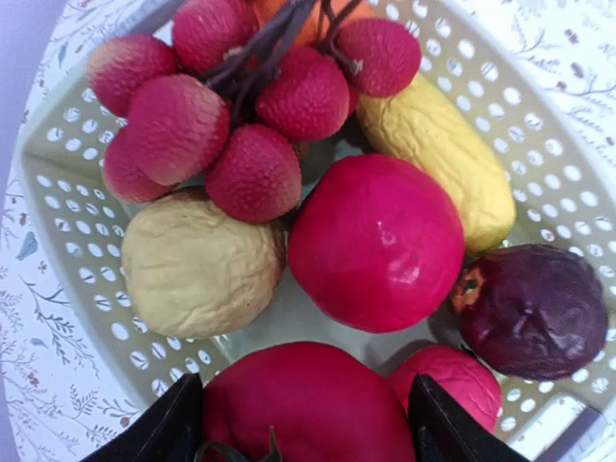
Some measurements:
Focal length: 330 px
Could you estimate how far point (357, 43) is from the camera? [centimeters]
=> 12.2 centimeters
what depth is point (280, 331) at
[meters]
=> 0.181 meters
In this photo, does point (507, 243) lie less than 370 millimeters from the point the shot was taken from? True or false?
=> true
